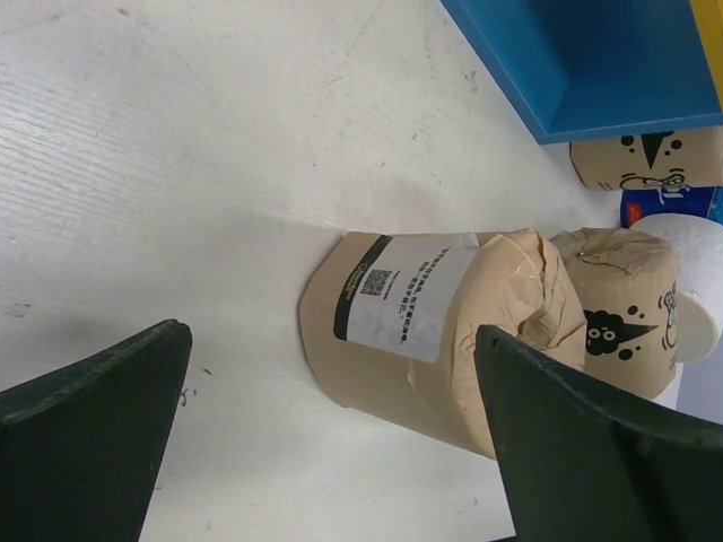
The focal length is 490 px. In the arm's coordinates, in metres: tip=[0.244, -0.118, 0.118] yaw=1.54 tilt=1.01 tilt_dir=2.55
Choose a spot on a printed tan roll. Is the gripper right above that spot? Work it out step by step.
Printed tan roll: pixel (403, 294)
Spot straight below the gripper: (188, 295)
Gap right in the image ≈ 0.069 m
Gap up in the image ≈ 0.003 m
Image right, in the arm's axes = (cos(yaw), sin(yaw)) = (cos(1.54), sin(1.54)) = (0.031, 1.000)
Image up, in the arm's axes = (-sin(yaw), cos(yaw)) = (-1.000, 0.031)
Move = gap right × image right + gap up × image up = 0.069 × (0.031, 1.000) + 0.003 × (-1.000, 0.031) = (-0.001, 0.069) m
Goal = tip + move = (0.244, -0.118) + (-0.001, 0.069) = (0.243, -0.049) m
Length of the move = √((-0.001)² + 0.069²) = 0.069 m
Lined up (within 0.02 m)? 0.069 ≥ 0.02, so no
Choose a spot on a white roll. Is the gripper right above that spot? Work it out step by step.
White roll: pixel (710, 248)
Spot straight below the gripper: (188, 295)
Gap right in the image ≈ 0.448 m
Gap up in the image ≈ 0.018 m
Image right, in the arm's axes = (cos(yaw), sin(yaw)) = (cos(1.54), sin(1.54)) = (0.031, 1.000)
Image up, in the arm's axes = (-sin(yaw), cos(yaw)) = (-1.000, 0.031)
Move = gap right × image right + gap up × image up = 0.448 × (0.031, 1.000) + 0.018 × (-1.000, 0.031) = (-0.004, 0.449) m
Goal = tip + move = (0.244, -0.118) + (-0.004, 0.449) = (0.240, 0.331) m
Length of the move = √((-0.004)² + 0.449²) = 0.449 m
Lined up (within 0.02 m)? 0.449 ≥ 0.02, so no
